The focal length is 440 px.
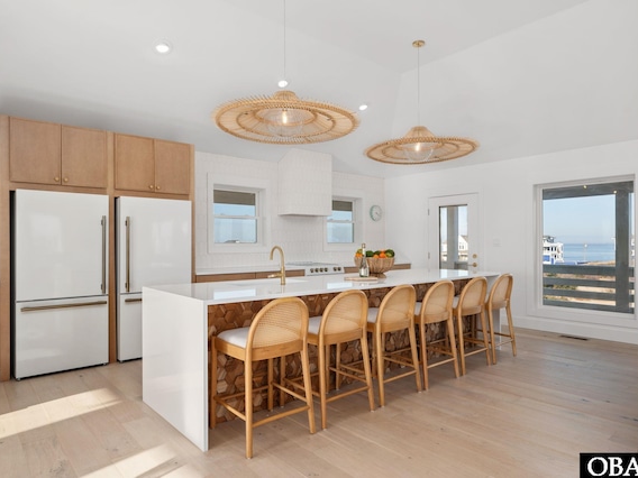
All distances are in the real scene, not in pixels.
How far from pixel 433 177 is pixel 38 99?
5.49 metres

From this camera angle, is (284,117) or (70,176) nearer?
(284,117)

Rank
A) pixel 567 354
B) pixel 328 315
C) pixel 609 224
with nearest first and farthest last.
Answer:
1. pixel 328 315
2. pixel 567 354
3. pixel 609 224

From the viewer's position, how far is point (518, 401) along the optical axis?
339cm

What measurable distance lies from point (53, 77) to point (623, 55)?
216 inches

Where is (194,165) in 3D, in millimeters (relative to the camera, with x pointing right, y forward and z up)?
(-1524, 5390, 902)

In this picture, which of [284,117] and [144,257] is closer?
[284,117]

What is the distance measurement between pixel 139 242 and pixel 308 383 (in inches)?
102

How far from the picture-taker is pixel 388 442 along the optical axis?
268 cm

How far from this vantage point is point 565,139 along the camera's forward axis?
566 cm

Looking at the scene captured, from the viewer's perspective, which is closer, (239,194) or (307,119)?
(307,119)

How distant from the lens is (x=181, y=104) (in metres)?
4.83

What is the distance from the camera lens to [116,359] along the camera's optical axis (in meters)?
4.36

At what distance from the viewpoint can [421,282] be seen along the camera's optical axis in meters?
3.81

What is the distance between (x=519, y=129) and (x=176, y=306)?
496cm

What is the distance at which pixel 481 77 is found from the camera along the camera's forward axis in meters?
5.28

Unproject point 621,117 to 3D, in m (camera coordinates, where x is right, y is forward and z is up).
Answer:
(3.40, 5.10, 1.37)

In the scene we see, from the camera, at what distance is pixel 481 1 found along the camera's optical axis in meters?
4.07

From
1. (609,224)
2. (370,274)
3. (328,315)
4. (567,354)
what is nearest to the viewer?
(328,315)

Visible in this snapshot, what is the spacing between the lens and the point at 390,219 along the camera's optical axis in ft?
26.1

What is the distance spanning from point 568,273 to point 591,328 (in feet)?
2.48

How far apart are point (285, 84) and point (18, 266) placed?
3169 millimetres

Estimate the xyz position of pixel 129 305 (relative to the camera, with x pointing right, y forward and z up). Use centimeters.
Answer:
(-190, 440, -67)
